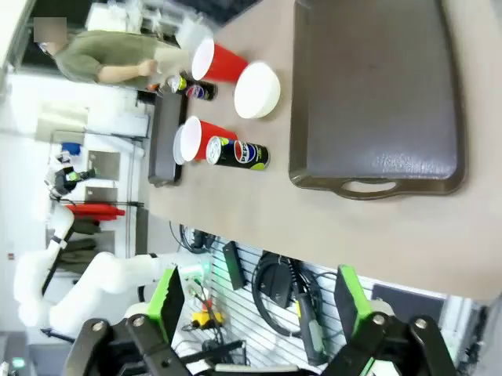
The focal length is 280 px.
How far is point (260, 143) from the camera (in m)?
0.58
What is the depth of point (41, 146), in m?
2.89
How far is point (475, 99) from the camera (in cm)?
25.9
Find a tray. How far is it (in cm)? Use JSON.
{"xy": [377, 117], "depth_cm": 37.1}
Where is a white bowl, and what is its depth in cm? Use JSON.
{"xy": [256, 95], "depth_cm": 51.9}
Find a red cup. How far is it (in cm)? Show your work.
Location: (198, 131)
Edges: (198, 160), (213, 124)
Span in pixels = sqrt((213 - 198)**2 + (160 - 124)**2) = 39 px
True span ~ 8.5 cm
Distance from the camera = focal length * true span / span in pixels = 280 * 8.5 / 39 = 61.0 cm
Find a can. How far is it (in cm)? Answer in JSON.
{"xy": [223, 152], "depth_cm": 49.1}
